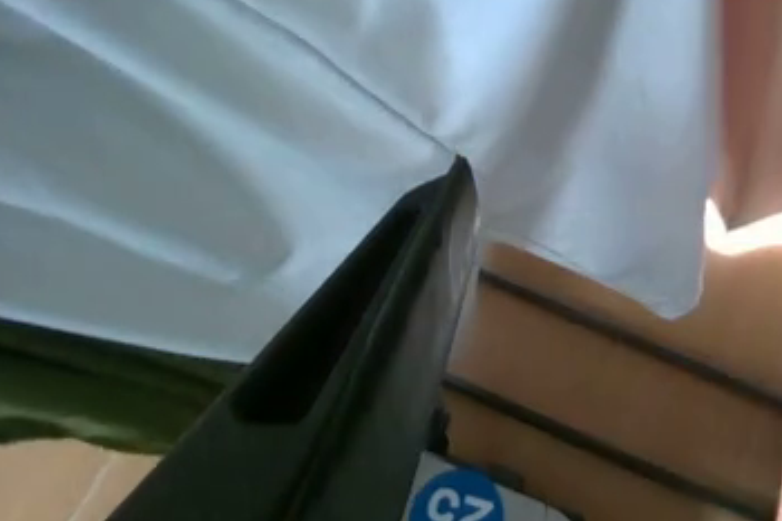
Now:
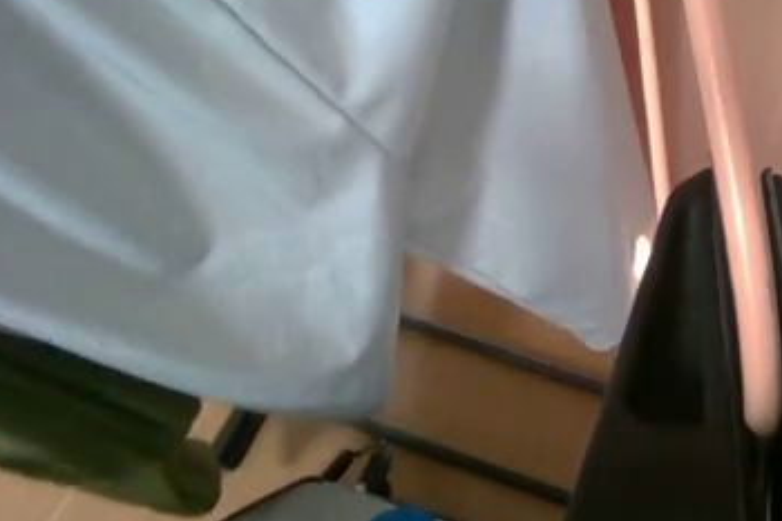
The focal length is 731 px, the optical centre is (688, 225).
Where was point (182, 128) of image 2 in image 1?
[265, 159]
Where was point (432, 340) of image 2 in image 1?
[495, 290]
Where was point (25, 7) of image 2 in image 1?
[103, 67]
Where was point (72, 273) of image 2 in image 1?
[158, 293]
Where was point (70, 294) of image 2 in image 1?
[156, 312]
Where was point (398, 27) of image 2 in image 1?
[500, 61]
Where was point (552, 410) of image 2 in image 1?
[614, 367]
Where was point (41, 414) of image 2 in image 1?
[131, 400]
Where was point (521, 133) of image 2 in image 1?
[617, 145]
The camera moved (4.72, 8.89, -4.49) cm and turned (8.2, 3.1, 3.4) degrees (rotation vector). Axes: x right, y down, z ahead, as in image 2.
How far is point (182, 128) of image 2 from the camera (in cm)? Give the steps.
In image 1: (265, 159)
Lens distortion: too large to triangulate
Depth by eye ~ 41.6 cm
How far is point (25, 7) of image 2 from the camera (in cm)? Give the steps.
In image 1: (103, 67)
Lens distortion: too large to triangulate
Depth by eye ~ 32.0 cm
